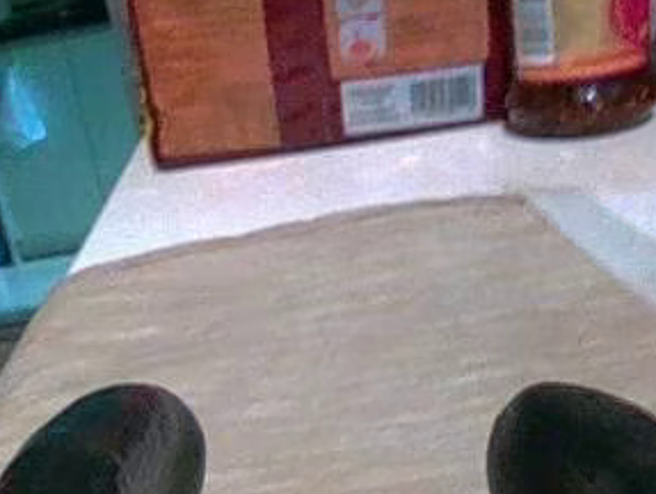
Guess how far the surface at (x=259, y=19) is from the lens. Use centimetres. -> 42.6
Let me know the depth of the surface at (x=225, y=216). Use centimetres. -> 37.7
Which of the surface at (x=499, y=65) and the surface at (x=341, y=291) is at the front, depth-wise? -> surface at (x=341, y=291)
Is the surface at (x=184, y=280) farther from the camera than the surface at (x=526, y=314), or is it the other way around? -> surface at (x=184, y=280)
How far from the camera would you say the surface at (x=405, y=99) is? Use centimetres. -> 43.9
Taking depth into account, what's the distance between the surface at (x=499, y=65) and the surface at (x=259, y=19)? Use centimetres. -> 11.1
